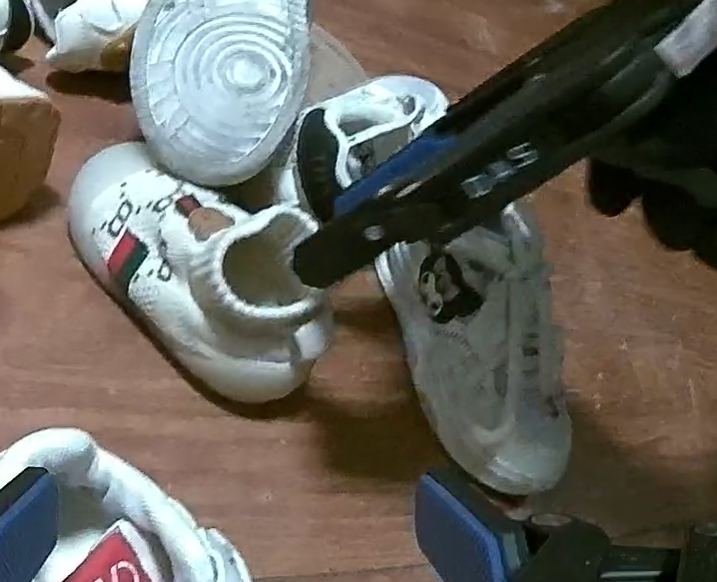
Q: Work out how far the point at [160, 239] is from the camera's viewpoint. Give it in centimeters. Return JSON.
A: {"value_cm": 29.6}
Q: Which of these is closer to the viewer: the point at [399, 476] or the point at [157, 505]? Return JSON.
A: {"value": "point at [157, 505]"}
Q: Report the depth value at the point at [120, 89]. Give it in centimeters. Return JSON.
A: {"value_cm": 38.7}
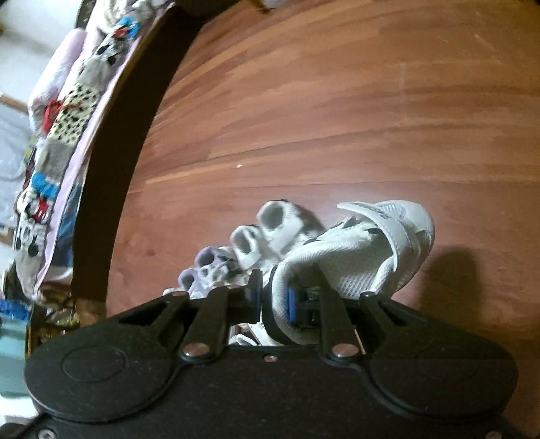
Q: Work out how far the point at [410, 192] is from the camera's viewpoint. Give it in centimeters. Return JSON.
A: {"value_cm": 32.3}
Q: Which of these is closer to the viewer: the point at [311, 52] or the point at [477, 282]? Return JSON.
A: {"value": "point at [477, 282]"}
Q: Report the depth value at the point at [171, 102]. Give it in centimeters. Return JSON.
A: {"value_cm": 102.6}
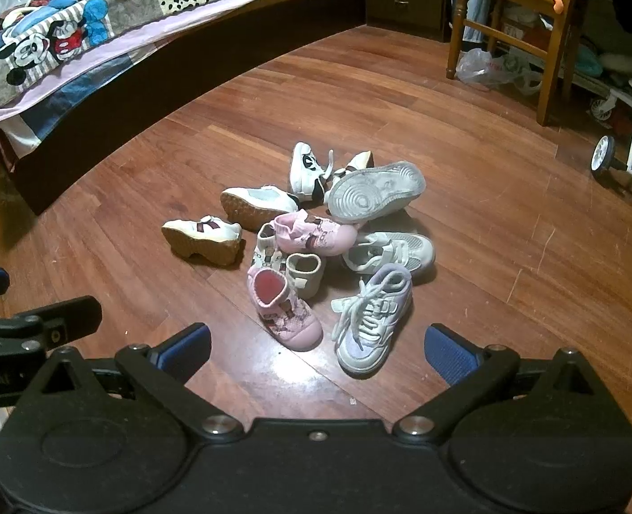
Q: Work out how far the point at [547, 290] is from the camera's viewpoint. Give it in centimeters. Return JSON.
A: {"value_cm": 51.2}
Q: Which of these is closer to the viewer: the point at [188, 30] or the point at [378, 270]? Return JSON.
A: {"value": "point at [378, 270]"}
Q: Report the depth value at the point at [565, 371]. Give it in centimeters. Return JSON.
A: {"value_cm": 7.1}
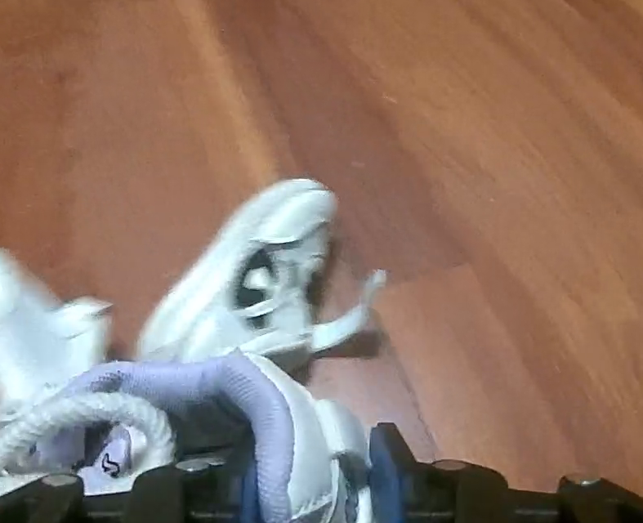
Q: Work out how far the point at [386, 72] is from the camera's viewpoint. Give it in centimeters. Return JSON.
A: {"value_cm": 50.3}
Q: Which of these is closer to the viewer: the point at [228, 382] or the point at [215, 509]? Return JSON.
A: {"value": "point at [215, 509]"}
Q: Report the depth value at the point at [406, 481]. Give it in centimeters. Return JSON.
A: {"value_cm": 9.9}
